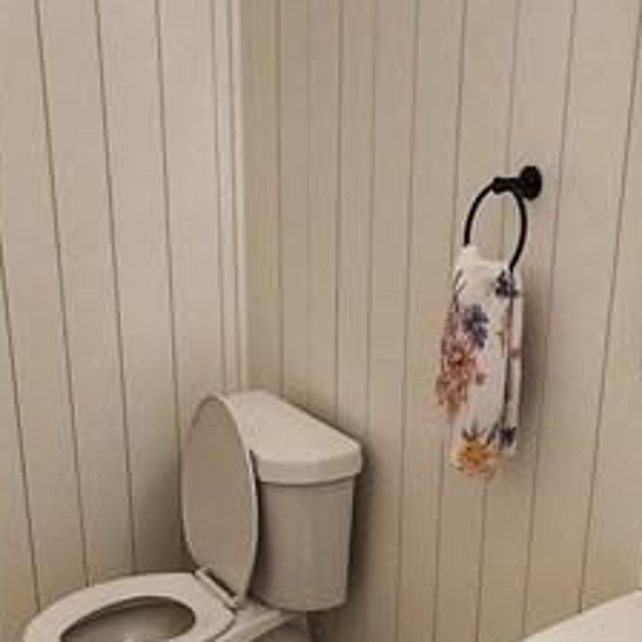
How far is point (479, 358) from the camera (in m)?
1.857
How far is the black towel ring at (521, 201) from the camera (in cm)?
182.5
